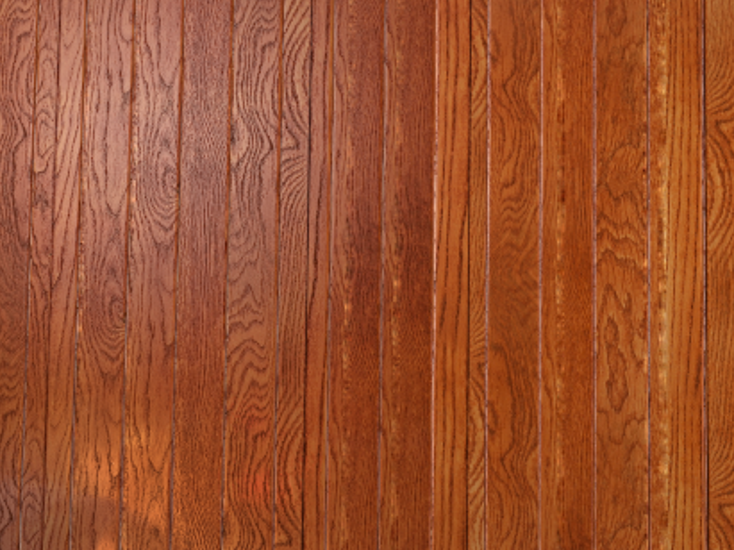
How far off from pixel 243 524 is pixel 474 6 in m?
1.30

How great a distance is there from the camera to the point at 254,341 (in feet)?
12.0

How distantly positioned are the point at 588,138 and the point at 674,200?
234mm

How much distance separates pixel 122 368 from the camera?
3676mm

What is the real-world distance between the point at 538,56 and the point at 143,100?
92cm

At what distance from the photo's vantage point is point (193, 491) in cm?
365

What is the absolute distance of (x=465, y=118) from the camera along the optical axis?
3673mm

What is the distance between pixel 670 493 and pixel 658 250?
536 millimetres

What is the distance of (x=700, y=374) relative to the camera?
11.9ft

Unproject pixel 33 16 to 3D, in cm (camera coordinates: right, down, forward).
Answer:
(-80, -62, 373)

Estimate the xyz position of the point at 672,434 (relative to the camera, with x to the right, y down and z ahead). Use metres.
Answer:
(0.67, 0.35, 3.62)

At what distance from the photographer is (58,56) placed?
12.2 feet

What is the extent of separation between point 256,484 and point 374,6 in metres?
1.14

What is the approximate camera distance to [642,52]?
366 cm

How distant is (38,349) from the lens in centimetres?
369

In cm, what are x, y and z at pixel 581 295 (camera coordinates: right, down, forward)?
(48, 4, 364)

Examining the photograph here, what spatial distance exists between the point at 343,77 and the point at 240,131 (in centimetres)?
27

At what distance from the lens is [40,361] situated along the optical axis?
3.69 meters
